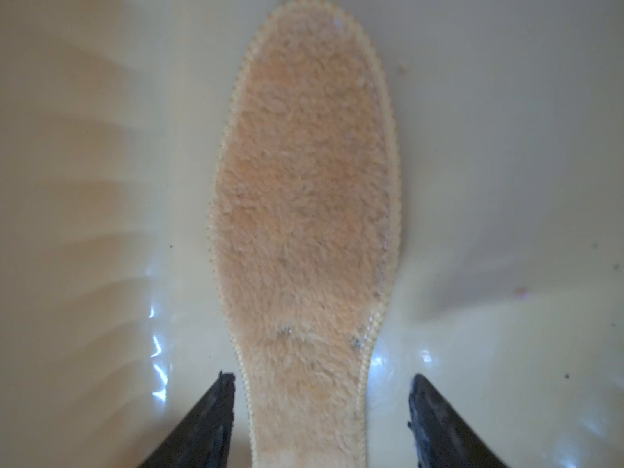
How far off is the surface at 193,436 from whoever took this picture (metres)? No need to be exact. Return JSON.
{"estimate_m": 0.07}
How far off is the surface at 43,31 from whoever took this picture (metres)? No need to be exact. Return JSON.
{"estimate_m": 0.08}
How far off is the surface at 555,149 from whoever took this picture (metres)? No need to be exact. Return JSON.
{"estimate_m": 0.09}
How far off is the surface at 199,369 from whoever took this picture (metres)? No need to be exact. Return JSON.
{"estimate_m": 0.14}
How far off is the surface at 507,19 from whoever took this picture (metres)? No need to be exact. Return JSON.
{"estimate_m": 0.08}
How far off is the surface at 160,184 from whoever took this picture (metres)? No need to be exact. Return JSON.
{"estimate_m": 0.12}
